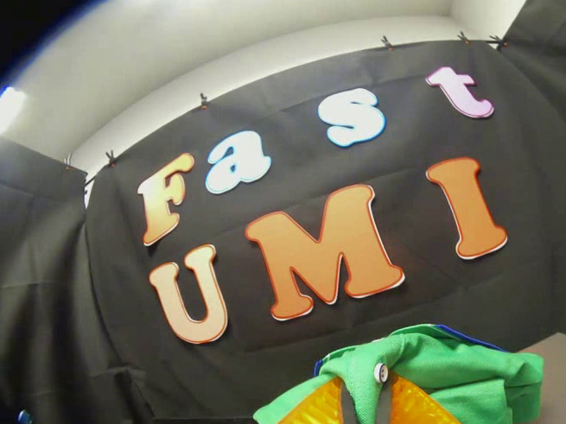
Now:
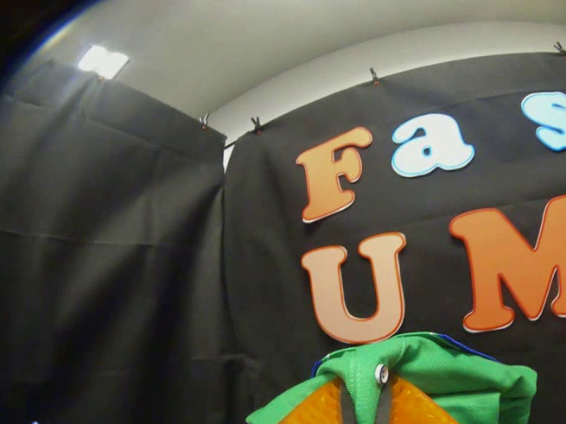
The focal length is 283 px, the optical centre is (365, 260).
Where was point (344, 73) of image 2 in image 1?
[185, 98]
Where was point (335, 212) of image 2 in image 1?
[166, 234]
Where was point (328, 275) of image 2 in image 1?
[169, 288]
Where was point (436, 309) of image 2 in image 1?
[251, 305]
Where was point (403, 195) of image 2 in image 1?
[216, 210]
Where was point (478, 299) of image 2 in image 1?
[278, 292]
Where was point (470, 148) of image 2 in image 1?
[268, 159]
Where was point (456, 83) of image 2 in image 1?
[268, 96]
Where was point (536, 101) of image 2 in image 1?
[333, 102]
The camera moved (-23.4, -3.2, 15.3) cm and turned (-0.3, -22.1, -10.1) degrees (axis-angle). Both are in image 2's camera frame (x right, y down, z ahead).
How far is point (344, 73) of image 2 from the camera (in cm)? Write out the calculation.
Match in image 1: (185, 98)
Lens distortion: too large to triangulate
Depth: about 129.1 cm
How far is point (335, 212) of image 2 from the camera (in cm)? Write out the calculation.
Match in image 1: (166, 234)
Lens distortion: too large to triangulate
Depth: about 91.5 cm
